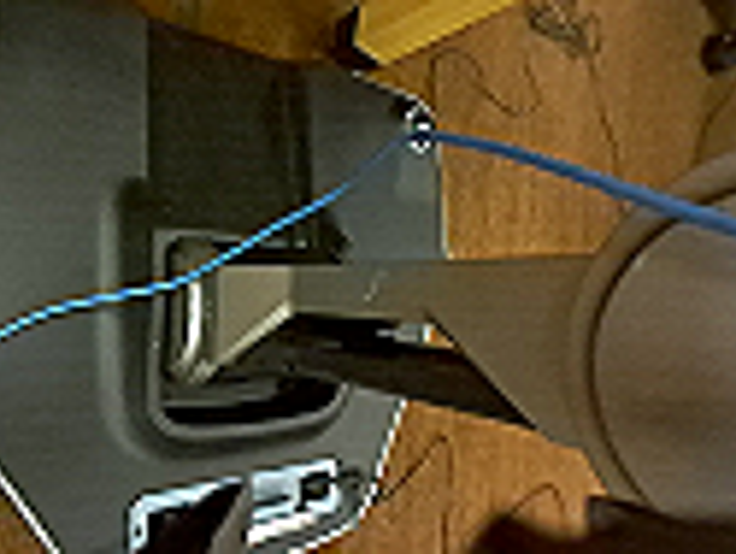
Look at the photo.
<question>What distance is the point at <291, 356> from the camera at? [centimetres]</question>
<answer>The depth is 36.8 centimetres.</answer>
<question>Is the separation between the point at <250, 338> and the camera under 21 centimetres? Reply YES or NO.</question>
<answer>NO</answer>
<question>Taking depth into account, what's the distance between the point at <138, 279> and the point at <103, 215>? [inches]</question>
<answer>2.5 inches or so.</answer>
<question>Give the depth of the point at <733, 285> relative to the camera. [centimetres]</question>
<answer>14.8 centimetres, roughly.</answer>
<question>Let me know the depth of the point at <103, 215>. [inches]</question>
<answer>Close to 17.4 inches.</answer>
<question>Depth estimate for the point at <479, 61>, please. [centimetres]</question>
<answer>I'd say 128.6 centimetres.</answer>
